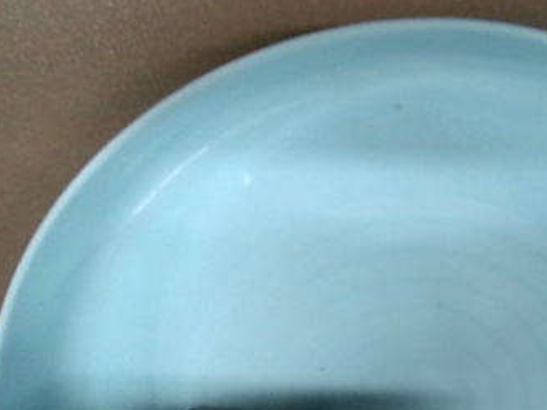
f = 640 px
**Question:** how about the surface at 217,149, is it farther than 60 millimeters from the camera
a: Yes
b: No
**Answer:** a

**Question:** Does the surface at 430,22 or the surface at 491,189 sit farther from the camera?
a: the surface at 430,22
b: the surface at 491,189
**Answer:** b

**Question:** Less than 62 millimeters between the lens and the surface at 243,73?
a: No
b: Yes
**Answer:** a

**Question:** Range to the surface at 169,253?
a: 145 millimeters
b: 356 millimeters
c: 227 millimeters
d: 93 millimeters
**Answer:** a

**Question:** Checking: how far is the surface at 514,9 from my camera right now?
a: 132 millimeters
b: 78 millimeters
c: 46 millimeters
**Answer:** a

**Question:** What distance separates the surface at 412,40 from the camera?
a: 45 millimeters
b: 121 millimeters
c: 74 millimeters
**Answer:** b

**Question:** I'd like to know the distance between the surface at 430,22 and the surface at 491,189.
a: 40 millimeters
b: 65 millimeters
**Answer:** a

